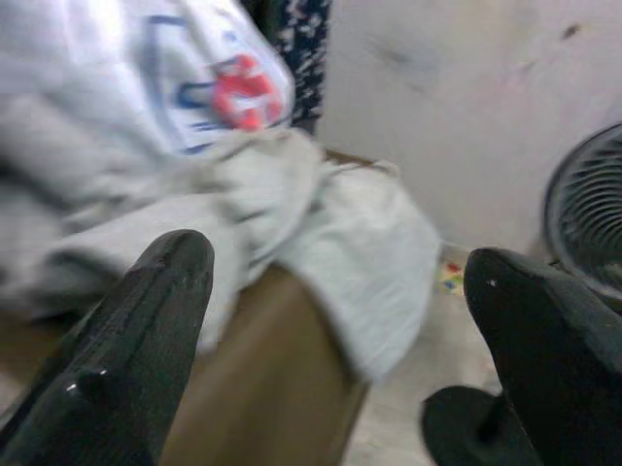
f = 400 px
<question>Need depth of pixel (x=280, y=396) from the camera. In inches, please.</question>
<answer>About 9.4 inches</answer>
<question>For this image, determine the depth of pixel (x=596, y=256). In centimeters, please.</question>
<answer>About 58.0 centimeters</answer>
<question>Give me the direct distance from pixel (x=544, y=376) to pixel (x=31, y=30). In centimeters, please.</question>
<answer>About 30.8 centimeters</answer>
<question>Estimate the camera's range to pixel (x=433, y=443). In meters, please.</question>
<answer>About 0.905 meters</answer>
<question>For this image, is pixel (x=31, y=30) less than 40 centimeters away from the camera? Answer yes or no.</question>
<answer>Yes</answer>
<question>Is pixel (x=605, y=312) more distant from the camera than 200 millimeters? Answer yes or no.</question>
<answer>No</answer>
